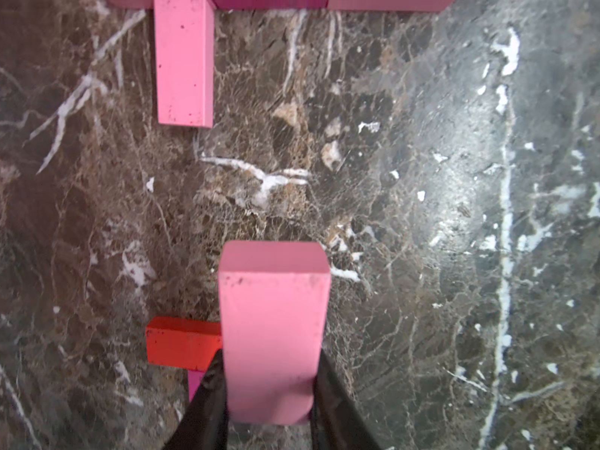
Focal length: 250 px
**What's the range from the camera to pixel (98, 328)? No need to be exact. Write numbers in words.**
Nineteen centimetres

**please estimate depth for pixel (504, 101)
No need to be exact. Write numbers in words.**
Fifteen centimetres

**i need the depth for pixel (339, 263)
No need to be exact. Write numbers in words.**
Eighteen centimetres

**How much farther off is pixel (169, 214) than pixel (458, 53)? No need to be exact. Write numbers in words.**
Two centimetres

